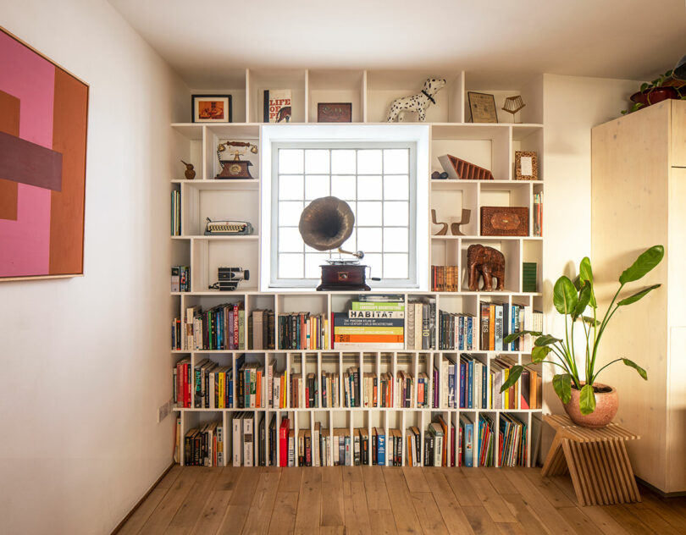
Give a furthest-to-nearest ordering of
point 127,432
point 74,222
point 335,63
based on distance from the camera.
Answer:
point 335,63
point 127,432
point 74,222

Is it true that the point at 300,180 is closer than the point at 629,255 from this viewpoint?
No

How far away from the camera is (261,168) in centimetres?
282

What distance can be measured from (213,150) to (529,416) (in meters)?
2.96

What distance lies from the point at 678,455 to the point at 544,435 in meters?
0.73

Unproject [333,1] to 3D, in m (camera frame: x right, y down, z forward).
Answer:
(-0.05, -1.32, 2.00)

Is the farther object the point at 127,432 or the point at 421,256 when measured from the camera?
the point at 421,256

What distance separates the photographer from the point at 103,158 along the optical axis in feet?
6.48

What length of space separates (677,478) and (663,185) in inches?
66.2

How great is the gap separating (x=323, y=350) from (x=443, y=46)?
2.07 m

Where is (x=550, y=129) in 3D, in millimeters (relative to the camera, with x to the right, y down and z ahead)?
(1446, -967, 2820)

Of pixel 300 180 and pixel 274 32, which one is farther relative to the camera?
pixel 300 180

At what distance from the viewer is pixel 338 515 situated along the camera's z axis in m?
2.22

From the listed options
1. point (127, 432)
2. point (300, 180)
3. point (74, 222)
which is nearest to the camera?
point (74, 222)

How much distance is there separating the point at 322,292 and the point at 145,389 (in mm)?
1226

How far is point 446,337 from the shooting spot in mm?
2775

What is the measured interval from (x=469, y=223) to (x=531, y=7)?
1.35 meters

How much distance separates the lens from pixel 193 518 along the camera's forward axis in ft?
7.18

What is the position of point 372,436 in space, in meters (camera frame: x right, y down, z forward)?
(0.20, 1.18, 2.83)

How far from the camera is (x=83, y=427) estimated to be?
1.81 metres

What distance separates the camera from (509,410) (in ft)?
9.02

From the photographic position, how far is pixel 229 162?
285cm

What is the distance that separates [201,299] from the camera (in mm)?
3062
